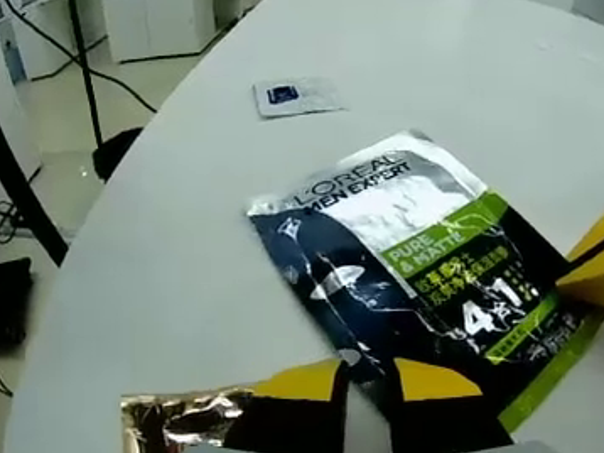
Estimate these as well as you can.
How far does the camera sit from the surface at x=328, y=134 in cm?
Answer:
22.5 cm
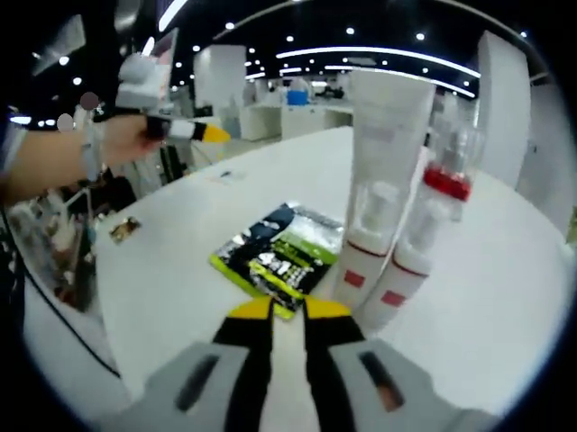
How far does the camera sit from the surface at x=402, y=221 in cm?
Answer:
25.7 cm
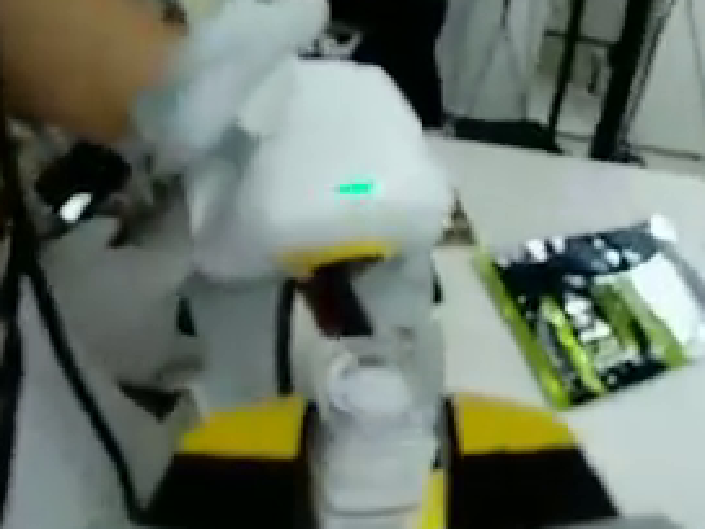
How far does the camera sit from the surface at x=690, y=444 in cm?
Answer:
23.0 cm
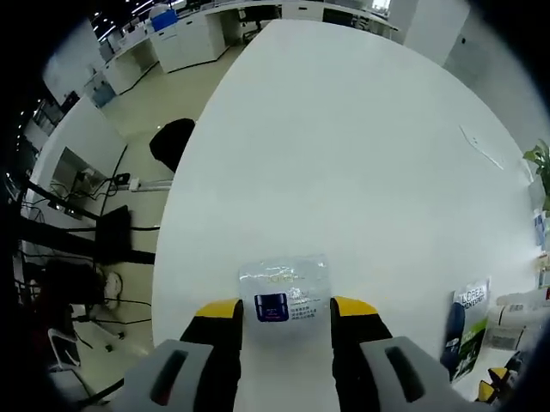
How far does the camera sit from the surface at x=164, y=240 in cm?
Answer:
13.2 cm
